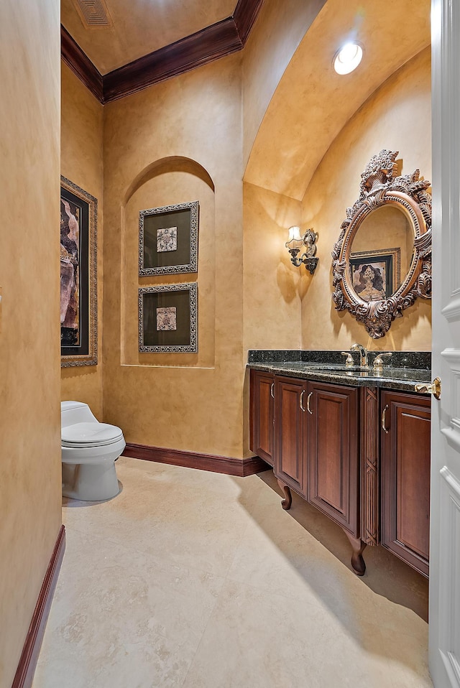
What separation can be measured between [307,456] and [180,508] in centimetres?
91

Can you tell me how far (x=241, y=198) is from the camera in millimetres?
2596

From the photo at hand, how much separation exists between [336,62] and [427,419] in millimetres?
2131

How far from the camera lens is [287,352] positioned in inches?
109

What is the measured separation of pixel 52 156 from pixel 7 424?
3.99ft

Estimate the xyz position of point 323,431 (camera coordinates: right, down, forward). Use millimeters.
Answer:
(472, 443, 1621)

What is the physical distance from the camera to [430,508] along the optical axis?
104 centimetres

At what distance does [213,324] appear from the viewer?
2760mm

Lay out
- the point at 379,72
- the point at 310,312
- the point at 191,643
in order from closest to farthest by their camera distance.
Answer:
the point at 191,643, the point at 379,72, the point at 310,312

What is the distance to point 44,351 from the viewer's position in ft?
4.36

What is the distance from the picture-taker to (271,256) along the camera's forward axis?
2.73 meters

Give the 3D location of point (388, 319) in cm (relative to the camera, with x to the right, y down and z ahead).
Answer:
(102, -15, 205)

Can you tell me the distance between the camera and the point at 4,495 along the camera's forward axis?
2.76 feet

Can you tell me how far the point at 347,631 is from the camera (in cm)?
116

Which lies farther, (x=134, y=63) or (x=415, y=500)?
(x=134, y=63)

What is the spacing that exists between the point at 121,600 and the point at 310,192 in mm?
2976

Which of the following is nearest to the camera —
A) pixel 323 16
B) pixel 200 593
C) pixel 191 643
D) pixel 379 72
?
pixel 191 643

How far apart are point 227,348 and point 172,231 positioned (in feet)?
3.98

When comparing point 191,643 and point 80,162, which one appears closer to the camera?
point 191,643

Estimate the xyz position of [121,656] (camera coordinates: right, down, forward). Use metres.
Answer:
(-0.36, 1.04, 1.06)

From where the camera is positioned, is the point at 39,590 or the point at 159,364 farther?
the point at 159,364

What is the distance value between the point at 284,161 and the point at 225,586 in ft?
9.19

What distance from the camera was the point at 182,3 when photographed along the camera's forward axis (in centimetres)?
238
